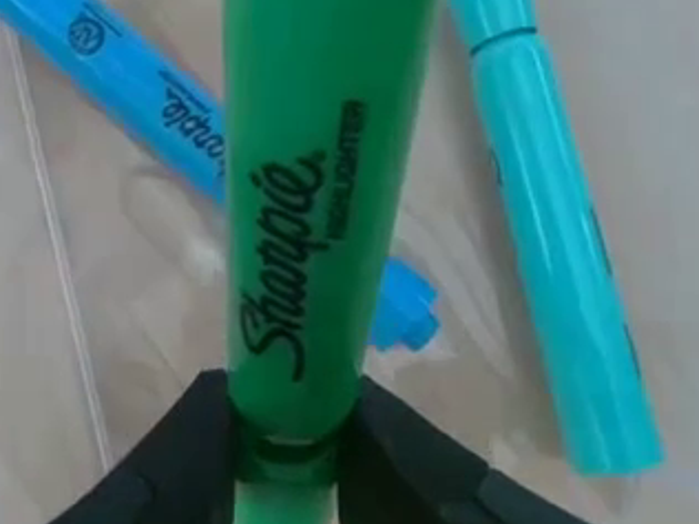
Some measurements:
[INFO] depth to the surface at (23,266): 15.5 cm.
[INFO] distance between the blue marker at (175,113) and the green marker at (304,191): 8.6 cm.
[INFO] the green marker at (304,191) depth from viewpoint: 7.0 cm.
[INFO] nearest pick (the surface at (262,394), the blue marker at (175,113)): The surface at (262,394).
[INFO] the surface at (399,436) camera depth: 8.5 cm.
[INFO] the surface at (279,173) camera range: 6.9 cm.
